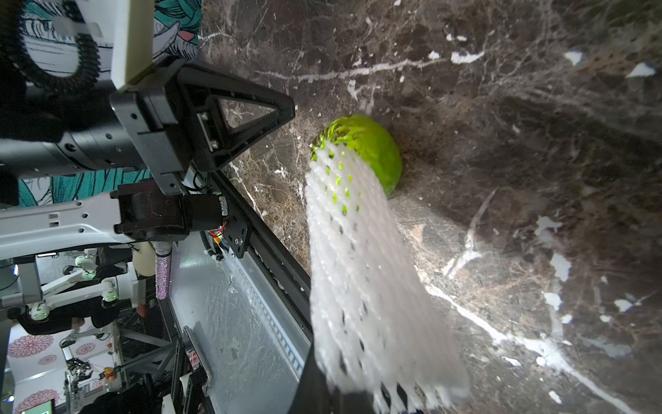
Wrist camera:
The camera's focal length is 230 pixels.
Between the spot at pixel (x=407, y=37) and the apple near (x=373, y=143), the nearer to the camera turns out to be the apple near (x=373, y=143).
The range from the camera to the spot at pixel (x=375, y=104) is 22 cm.
The distance from the camera to the spot at pixel (x=482, y=358) is 17 cm.
Along the camera's viewing axis, the spot at pixel (x=188, y=203) is 39 cm out.
The spot at pixel (x=62, y=299) is at a depth of 94 cm.
From where the picture was taken, the spot at pixel (x=524, y=98) is about 15 cm away.
